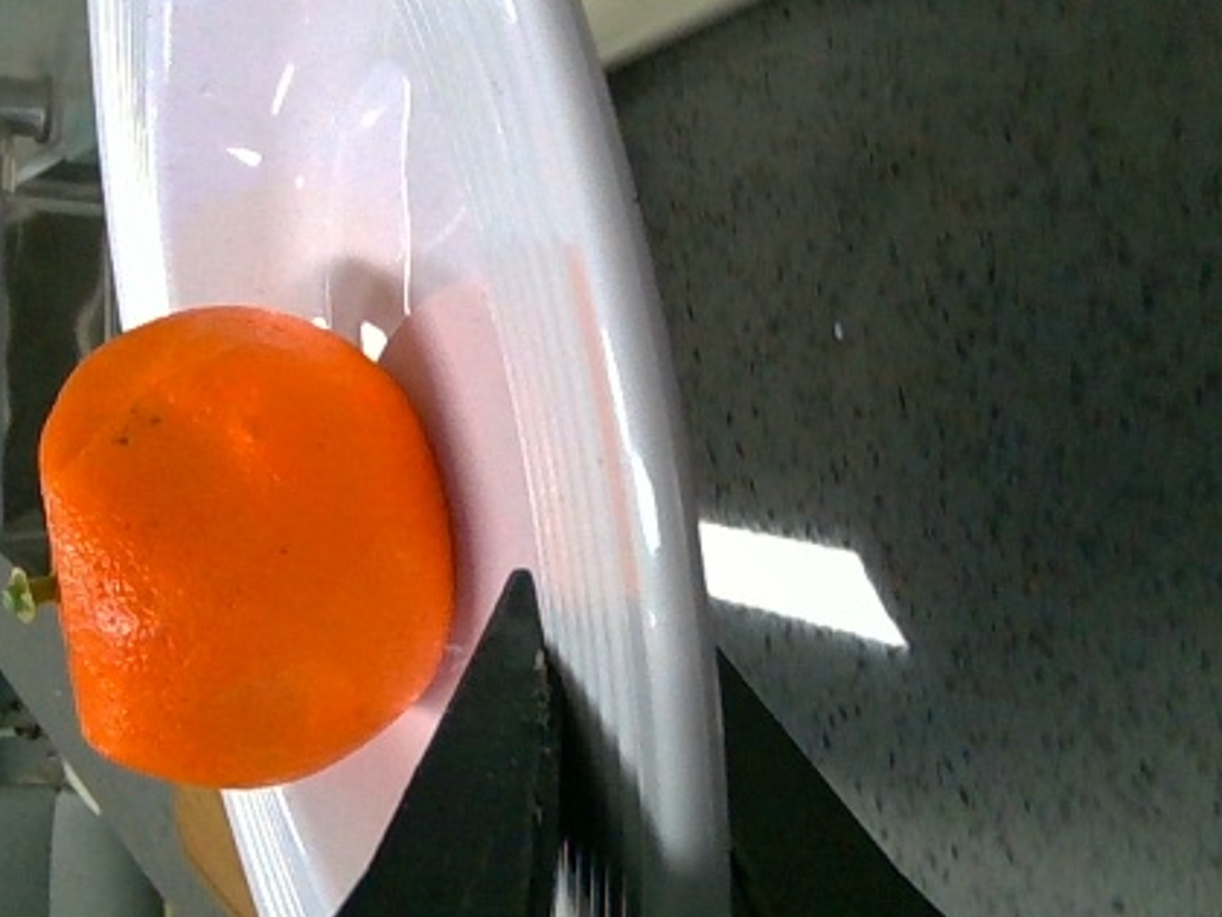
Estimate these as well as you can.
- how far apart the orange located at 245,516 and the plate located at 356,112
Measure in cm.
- 6.2 cm
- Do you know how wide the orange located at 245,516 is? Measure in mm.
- 51 mm
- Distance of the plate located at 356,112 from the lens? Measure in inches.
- 6.7 in
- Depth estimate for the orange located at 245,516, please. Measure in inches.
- 5.7 in
